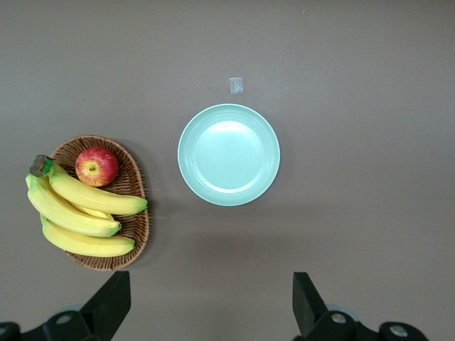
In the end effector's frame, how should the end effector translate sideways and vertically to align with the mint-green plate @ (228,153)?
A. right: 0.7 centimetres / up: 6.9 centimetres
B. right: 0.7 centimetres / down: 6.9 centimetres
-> A
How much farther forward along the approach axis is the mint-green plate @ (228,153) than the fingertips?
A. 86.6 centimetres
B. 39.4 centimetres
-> B
